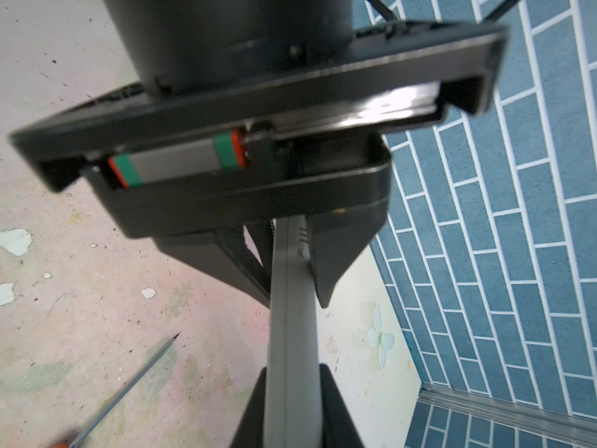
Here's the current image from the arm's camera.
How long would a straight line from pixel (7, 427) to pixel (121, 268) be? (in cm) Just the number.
12

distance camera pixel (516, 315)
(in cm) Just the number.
47

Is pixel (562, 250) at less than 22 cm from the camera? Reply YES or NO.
NO

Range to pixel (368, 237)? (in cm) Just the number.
7

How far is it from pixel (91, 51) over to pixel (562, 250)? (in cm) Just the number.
65

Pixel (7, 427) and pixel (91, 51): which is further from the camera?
pixel (91, 51)

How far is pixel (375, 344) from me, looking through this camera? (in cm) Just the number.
50

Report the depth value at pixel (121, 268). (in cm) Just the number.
22

